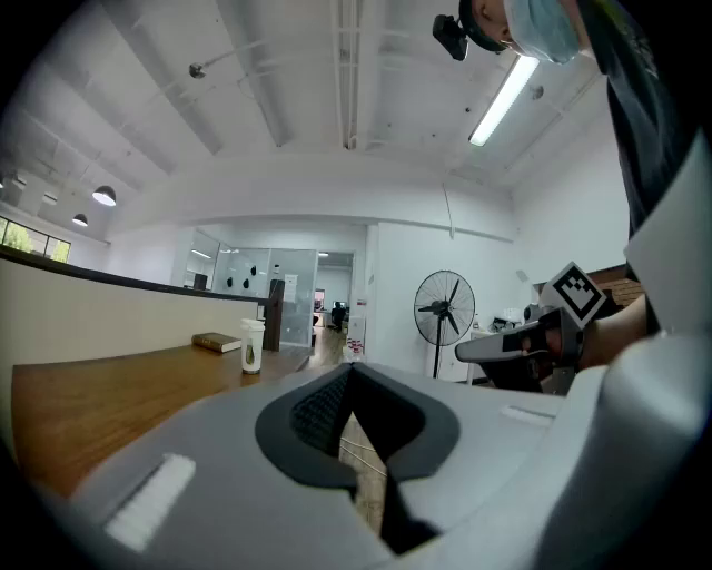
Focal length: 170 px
1. Which one's nearer, the spot at (302, 239) or the spot at (502, 353)?
A) the spot at (502, 353)
B) the spot at (302, 239)
A)
2. does the camera sit more than 0.96 meters from the spot at (500, 282)
A) No
B) Yes
B)
3. Find out if the spot at (207, 204) is farther than 4 meters from the camera
A) No
B) Yes
A)
4. Camera distance of the spot at (251, 268)?
A) 6.30 meters
B) 2.36 meters
C) 1.45 meters
D) 3.86 meters
D)
